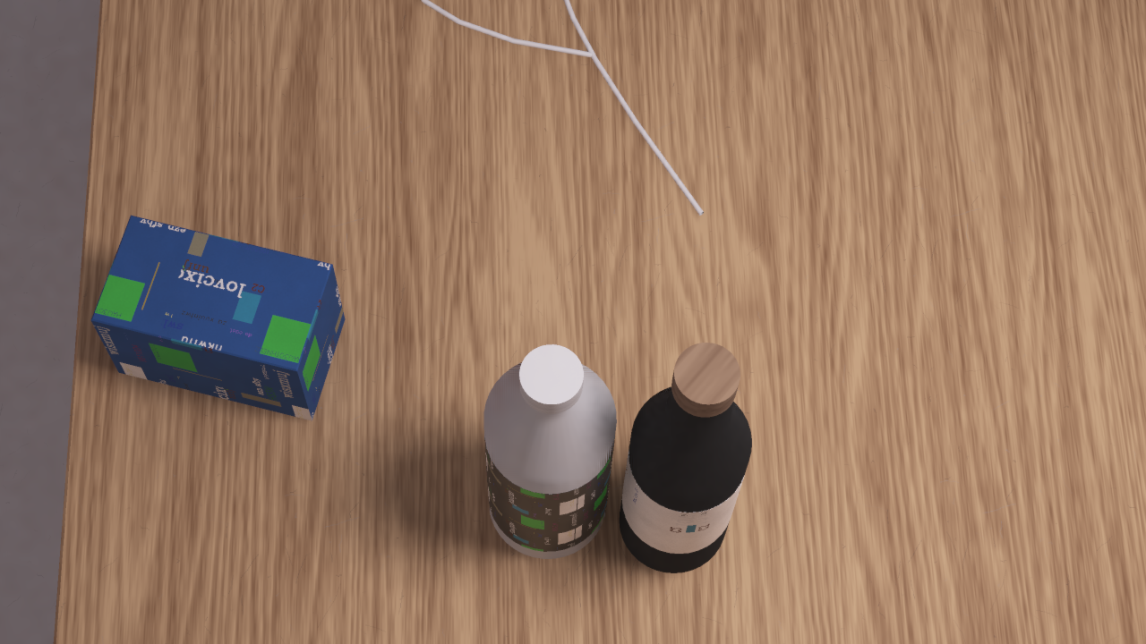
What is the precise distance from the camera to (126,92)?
1.201 m

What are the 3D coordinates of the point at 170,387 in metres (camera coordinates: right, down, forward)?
(-0.230, 0.038, 1.129)

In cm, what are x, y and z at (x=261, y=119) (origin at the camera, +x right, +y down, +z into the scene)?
(-18.8, -12.3, 119.6)

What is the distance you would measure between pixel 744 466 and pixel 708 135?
0.293 m

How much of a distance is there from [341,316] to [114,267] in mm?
134

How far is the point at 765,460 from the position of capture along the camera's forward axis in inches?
44.08

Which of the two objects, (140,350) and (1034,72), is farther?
(1034,72)

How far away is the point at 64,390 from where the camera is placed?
199.1 centimetres

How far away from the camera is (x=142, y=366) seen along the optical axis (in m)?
1.109

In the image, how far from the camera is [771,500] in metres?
1.111

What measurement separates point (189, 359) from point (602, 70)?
0.316 meters

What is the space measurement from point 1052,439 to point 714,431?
0.292 metres

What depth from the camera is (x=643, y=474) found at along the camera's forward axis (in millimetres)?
970

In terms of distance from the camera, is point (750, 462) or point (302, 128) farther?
point (302, 128)

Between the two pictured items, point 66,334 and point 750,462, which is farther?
point 66,334

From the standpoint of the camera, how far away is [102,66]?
47.54 inches

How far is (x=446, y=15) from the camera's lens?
1.223 meters

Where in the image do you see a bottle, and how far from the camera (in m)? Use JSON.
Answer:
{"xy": [686, 463], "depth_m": 0.946}
